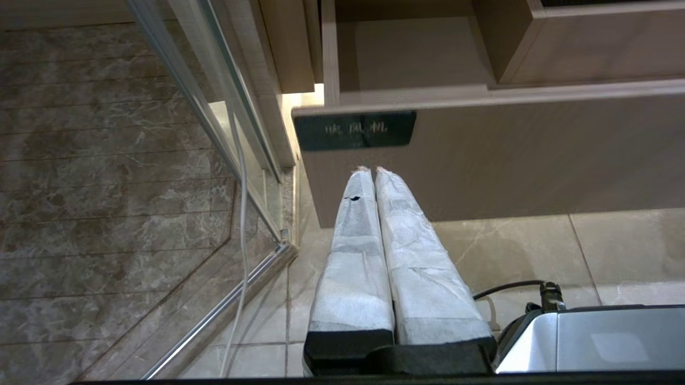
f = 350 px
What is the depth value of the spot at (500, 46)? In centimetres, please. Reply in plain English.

The z-distance from the camera to the spot at (500, 46) is 49.0 cm.

